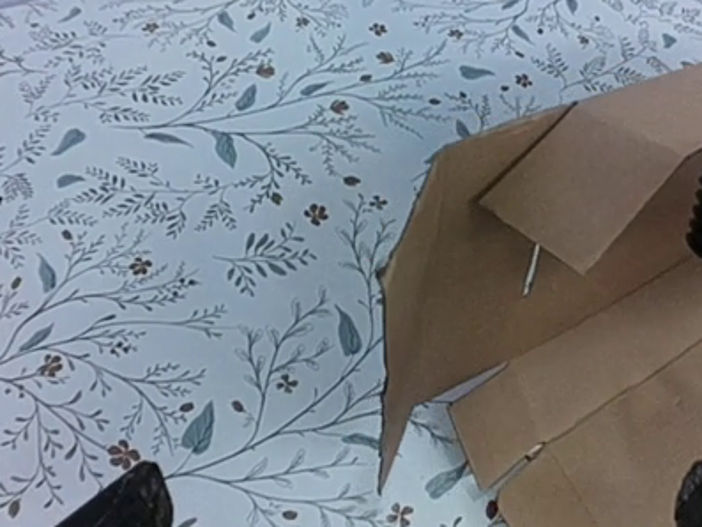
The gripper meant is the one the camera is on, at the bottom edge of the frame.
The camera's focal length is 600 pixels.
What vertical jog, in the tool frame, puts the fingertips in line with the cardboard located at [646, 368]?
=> Down 18.3 cm
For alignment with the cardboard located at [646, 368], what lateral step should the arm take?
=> Right 15.3 cm
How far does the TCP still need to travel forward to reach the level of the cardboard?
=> 23.9 cm
